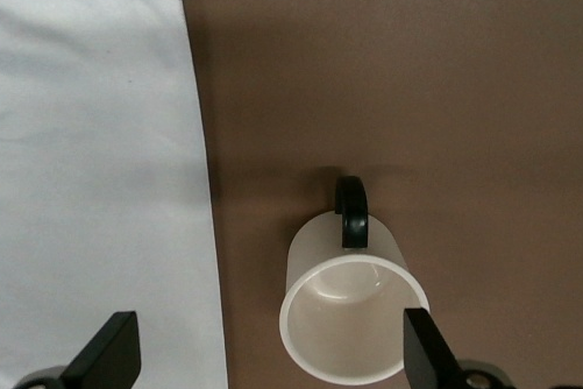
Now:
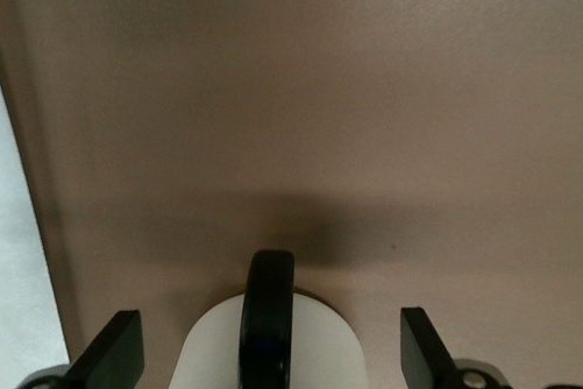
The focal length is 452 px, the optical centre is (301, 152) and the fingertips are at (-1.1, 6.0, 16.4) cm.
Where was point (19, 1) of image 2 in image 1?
[211, 48]
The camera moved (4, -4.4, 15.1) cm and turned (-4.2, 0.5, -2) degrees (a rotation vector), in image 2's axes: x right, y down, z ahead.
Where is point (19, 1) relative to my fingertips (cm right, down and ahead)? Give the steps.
Same point in image 1: (211, 48)
Lens distortion: small
With the camera's turn undone = (211, 48) rotated by (4.2, -0.5, 2) degrees = (209, 9)
Shift in x = 209 - 19 = 190 px
Pixels from centre = 209 - 301 = -92 px
Depth = (focal length * move right - pixels from centre * move ahead) / shift = (452 * 4 - (-92) * 15.1) / 190 = (1808 - (-1389.2)) / 190 = 3197.2 / 190 = 16.8 cm
Right of the camera = (x - centre x) * depth / focal length = (19 - 301) * 16.8 / 452 = -10.5 cm
Down from the camera = (y - centre y) * depth / focal length = (1 - 152) * 16.8 / 452 = -5.6 cm
From the fingertips = (right, down, depth) - fingertips = (-10.5, -5.6, 16.8) - (-1.1, 6.0, 16.4) = (-9.4, -11.6, 0.4) cm
Would closing now pinch that exact spot? no
